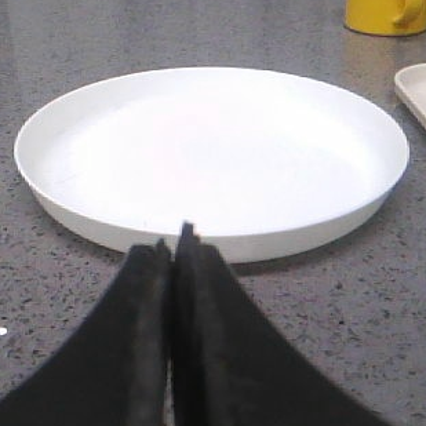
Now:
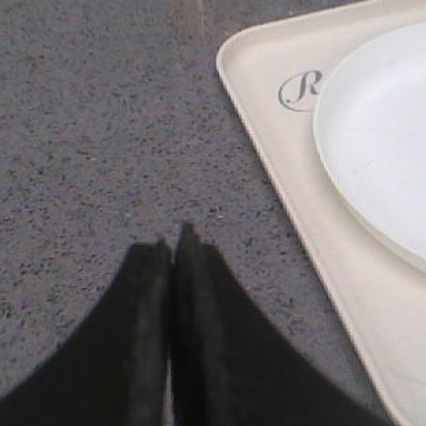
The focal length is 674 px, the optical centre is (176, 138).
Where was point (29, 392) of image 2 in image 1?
on the gripper
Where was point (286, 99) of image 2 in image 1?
out of view
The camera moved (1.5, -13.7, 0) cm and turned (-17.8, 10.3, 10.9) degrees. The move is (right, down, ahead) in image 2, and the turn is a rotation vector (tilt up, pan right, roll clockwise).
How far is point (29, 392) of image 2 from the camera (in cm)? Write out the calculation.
Same point in image 1: it moves with the camera, so can't triangulate
Depth by eye ≈ 7.2 cm
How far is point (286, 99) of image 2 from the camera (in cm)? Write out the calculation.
Same point in image 1: out of view, so can't triangulate
Depth by eye ≈ 38.3 cm
